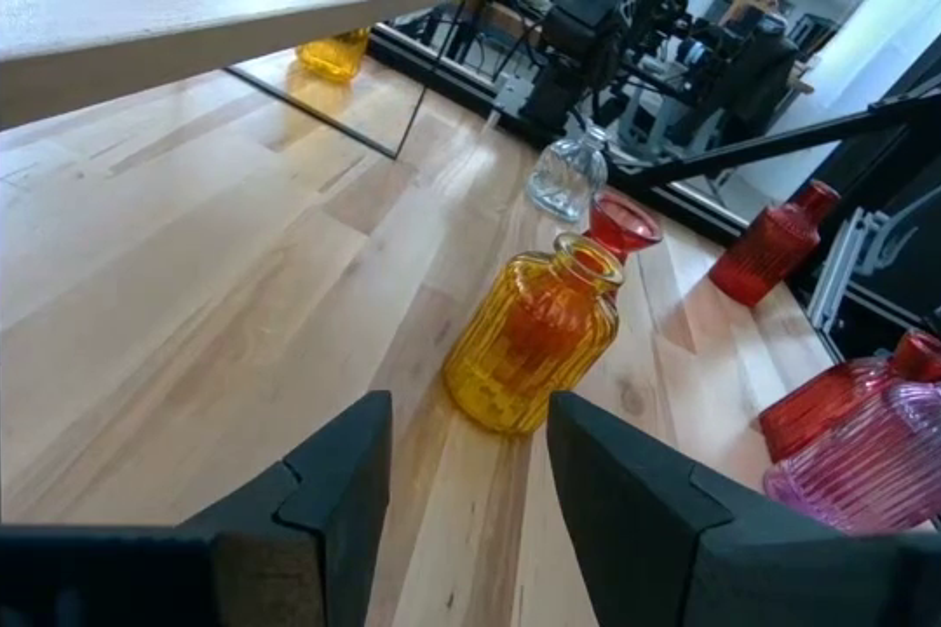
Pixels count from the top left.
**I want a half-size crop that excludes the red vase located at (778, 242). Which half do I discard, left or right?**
right

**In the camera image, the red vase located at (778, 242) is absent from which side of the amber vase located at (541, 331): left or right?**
left

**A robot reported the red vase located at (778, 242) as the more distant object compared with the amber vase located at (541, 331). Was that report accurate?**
yes

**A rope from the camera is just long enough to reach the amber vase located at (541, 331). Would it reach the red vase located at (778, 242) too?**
no

